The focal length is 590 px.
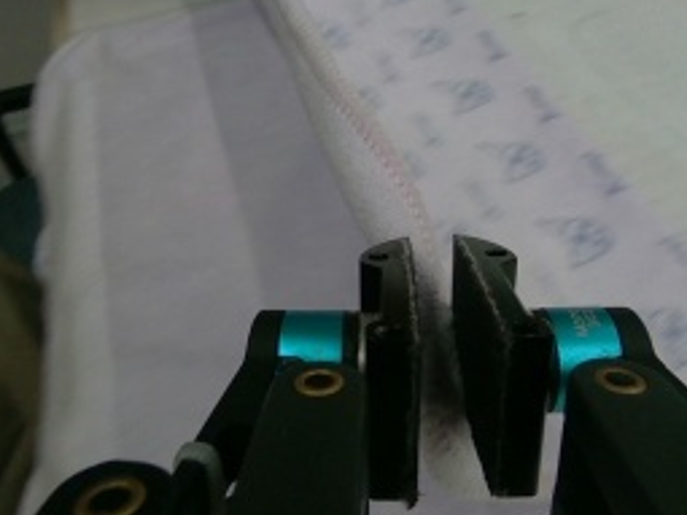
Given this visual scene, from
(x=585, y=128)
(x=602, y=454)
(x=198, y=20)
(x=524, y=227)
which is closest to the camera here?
(x=602, y=454)

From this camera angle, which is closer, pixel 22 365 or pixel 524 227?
pixel 524 227

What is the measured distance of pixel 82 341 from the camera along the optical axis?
8.95 inches

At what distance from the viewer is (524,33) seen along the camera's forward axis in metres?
0.33

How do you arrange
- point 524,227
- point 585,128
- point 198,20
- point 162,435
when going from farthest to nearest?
point 198,20
point 585,128
point 524,227
point 162,435

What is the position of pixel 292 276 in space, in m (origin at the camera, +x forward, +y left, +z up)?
(0.239, 0.020, -0.008)

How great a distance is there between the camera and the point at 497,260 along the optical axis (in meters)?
0.10

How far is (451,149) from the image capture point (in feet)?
0.90

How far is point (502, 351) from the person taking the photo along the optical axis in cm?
8.0

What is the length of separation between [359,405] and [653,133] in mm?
262

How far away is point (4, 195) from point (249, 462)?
0.42m

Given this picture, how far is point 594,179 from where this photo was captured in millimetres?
255

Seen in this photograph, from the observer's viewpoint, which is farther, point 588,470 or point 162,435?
point 162,435

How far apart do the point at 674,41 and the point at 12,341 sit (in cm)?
38.5

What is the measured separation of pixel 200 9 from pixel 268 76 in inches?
3.66

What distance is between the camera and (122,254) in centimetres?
25.4

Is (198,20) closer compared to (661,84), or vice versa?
(661,84)

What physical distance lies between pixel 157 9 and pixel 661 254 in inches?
13.07

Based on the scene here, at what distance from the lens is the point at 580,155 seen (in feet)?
0.87

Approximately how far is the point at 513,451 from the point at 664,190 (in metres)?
0.21

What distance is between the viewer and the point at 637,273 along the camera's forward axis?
22.4 centimetres

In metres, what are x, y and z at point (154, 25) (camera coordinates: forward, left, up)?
(0.371, 0.117, 0.144)

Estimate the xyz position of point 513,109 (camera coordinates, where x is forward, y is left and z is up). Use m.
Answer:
(0.289, -0.085, 0.074)
